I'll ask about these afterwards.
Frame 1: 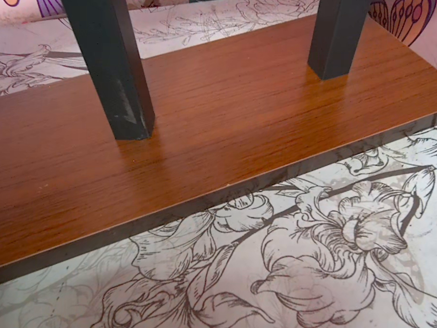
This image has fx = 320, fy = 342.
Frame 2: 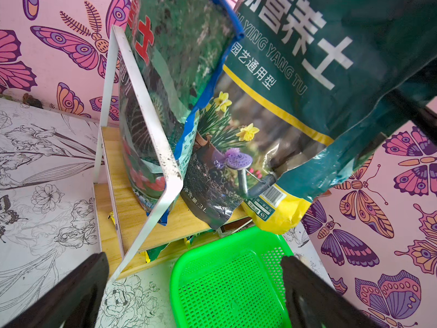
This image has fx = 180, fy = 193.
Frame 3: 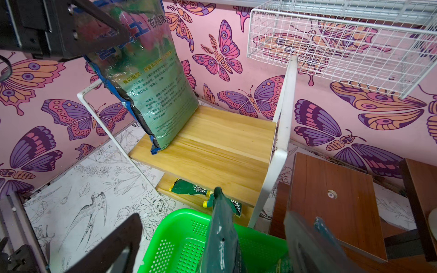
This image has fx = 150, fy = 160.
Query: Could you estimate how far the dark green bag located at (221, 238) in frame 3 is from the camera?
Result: 6.1in, roughly.
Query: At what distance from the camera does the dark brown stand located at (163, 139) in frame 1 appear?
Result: Approximately 9.0in.
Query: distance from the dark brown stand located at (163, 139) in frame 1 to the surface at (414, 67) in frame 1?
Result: It comes to 8.1in.
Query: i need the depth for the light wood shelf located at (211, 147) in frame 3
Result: Roughly 13.4in from the viewpoint.
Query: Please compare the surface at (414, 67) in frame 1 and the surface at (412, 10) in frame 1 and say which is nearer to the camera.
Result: The surface at (414, 67) in frame 1 is the nearer one.
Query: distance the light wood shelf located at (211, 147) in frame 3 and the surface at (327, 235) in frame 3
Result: Around 9.2in.
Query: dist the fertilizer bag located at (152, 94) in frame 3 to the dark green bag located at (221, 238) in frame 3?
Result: ~9.1in
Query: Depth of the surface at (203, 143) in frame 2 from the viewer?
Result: I'd say 9.3in.
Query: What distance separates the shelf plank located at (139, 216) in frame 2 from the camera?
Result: The depth is 9.4in.
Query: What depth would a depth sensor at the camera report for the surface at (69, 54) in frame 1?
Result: Its depth is about 12.9in.
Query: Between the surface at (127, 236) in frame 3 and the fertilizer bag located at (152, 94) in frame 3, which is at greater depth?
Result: the fertilizer bag located at (152, 94) in frame 3
